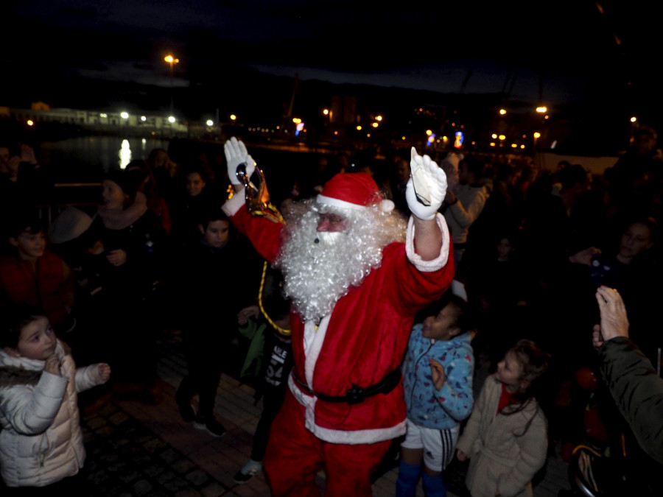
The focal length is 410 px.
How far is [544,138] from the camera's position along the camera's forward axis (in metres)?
23.4

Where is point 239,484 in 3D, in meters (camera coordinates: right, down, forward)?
(-0.74, 1.88, 3.24)

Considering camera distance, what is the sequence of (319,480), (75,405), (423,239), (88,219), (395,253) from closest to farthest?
1. (423,239)
2. (395,253)
3. (75,405)
4. (319,480)
5. (88,219)

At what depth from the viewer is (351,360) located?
2.31m

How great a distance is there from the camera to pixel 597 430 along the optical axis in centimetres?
320

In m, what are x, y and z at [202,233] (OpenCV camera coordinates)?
(-1.20, -0.14, 3.78)

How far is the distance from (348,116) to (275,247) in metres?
32.4

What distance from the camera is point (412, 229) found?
72.4 inches

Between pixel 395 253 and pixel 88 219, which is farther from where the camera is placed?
pixel 88 219

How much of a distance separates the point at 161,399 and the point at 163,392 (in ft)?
0.42

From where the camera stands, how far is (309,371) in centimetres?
239

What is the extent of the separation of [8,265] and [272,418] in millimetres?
2511

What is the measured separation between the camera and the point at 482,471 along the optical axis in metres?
2.73

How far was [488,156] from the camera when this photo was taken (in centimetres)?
2638

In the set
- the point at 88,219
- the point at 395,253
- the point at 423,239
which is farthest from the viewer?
the point at 88,219

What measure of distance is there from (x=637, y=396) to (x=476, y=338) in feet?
12.0

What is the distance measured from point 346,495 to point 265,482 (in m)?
1.17

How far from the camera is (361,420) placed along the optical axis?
2.37m

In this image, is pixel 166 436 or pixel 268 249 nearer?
pixel 268 249

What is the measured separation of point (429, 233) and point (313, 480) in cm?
186

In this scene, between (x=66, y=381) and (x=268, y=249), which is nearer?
(x=66, y=381)

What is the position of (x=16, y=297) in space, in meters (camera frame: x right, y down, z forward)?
(-2.60, 0.40, 3.36)

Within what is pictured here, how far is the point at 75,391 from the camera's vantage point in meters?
2.68
